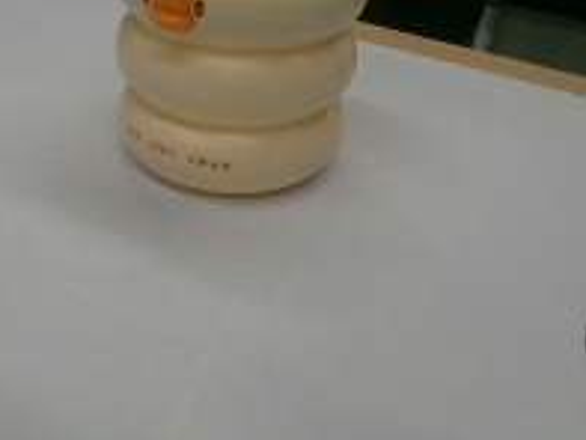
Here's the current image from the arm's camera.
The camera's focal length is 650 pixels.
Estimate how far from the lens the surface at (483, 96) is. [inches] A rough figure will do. 15
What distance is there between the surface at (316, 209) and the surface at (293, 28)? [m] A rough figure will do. 0.08
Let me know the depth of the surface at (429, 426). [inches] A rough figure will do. 8
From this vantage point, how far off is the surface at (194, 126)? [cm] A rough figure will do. 25
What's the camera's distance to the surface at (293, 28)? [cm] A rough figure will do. 23
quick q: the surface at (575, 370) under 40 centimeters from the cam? yes
